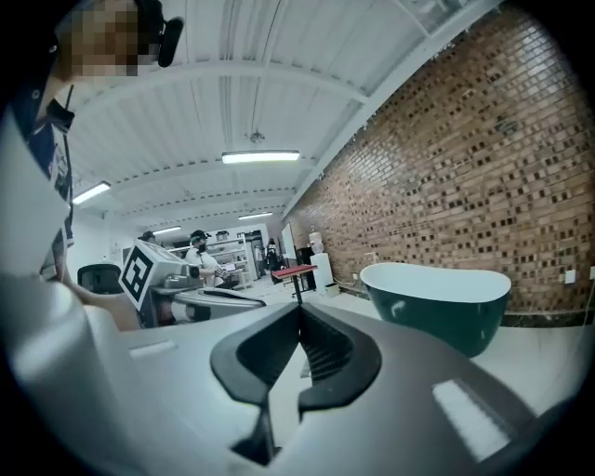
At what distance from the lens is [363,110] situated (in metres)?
1.406

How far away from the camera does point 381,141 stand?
1351 mm

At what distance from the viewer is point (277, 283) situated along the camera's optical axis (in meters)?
4.502

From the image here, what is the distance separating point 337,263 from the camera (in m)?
2.679

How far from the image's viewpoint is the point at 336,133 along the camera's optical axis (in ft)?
6.698

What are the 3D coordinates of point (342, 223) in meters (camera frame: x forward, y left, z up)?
(2.366, -0.703, 0.183)

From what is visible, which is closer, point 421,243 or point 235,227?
point 421,243

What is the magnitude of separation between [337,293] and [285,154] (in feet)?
8.484

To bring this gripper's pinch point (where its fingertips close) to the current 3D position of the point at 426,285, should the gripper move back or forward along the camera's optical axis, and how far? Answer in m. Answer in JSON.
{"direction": "forward", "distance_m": 0.942}

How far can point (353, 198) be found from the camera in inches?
78.88

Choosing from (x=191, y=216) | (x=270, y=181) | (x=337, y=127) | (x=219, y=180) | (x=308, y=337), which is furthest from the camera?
(x=191, y=216)

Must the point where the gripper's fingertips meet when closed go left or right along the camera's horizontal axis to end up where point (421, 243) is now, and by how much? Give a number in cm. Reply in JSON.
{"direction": "right", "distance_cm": 122.4}

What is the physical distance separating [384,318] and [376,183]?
4.888ft

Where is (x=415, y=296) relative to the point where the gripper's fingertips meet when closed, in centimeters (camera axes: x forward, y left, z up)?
(63.2, -75.5, -35.6)

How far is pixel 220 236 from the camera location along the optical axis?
460.3 cm

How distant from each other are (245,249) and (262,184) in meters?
2.461

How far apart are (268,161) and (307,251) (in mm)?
2083

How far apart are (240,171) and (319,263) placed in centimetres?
253.4

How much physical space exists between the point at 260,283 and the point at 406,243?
14.985 feet

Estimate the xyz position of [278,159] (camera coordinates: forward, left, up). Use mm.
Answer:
(2048, 365, 1175)

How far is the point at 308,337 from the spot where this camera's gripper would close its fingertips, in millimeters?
30

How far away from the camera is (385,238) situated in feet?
5.266

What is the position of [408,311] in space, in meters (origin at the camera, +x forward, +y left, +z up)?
(0.782, -0.757, -0.551)

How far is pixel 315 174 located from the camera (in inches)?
113.16

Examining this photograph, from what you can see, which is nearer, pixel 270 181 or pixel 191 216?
pixel 270 181

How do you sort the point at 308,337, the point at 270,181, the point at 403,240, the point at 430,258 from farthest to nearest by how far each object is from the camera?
the point at 270,181
the point at 403,240
the point at 430,258
the point at 308,337

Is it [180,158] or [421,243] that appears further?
[180,158]
